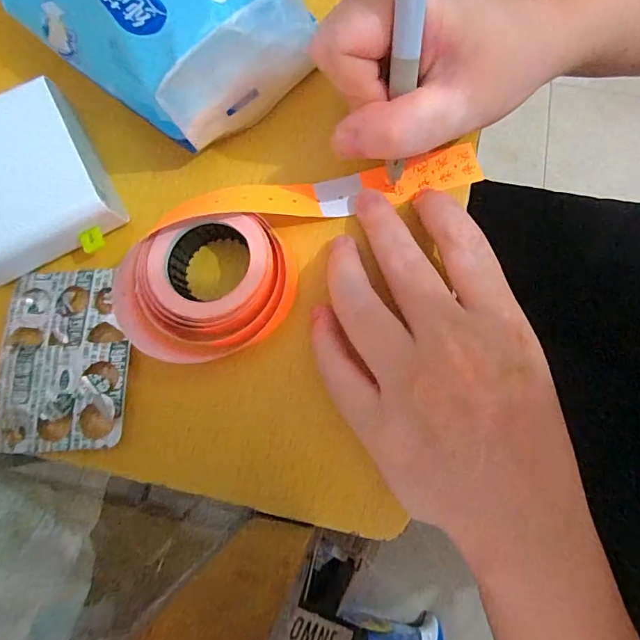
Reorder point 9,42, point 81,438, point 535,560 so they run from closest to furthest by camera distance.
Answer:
point 535,560 < point 81,438 < point 9,42

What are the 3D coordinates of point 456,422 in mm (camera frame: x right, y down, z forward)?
(52, 37, 173)

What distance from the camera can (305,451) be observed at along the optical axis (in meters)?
0.206

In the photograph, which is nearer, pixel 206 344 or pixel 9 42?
pixel 206 344

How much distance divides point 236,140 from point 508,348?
16.6 centimetres

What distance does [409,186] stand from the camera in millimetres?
219

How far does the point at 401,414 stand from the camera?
174mm

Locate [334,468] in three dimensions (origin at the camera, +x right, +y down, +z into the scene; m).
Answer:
(0.008, 0.060, 0.201)

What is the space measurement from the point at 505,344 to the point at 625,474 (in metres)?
0.326

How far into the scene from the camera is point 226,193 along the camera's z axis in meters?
0.206

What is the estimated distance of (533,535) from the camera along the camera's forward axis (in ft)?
0.616

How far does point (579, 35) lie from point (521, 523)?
211 millimetres

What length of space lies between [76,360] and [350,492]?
0.131 metres

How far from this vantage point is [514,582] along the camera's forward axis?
18.9cm

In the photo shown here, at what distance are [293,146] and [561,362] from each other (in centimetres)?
36.0

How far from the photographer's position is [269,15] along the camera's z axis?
0.594ft

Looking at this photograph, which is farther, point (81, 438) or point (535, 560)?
point (81, 438)

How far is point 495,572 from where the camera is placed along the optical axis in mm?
191

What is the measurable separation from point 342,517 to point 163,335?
0.342ft

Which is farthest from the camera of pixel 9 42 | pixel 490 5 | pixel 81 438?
pixel 9 42

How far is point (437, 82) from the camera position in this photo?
169mm

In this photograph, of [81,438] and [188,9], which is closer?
[188,9]

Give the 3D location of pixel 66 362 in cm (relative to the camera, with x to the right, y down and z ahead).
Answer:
(-10.8, 1.6, 21.7)
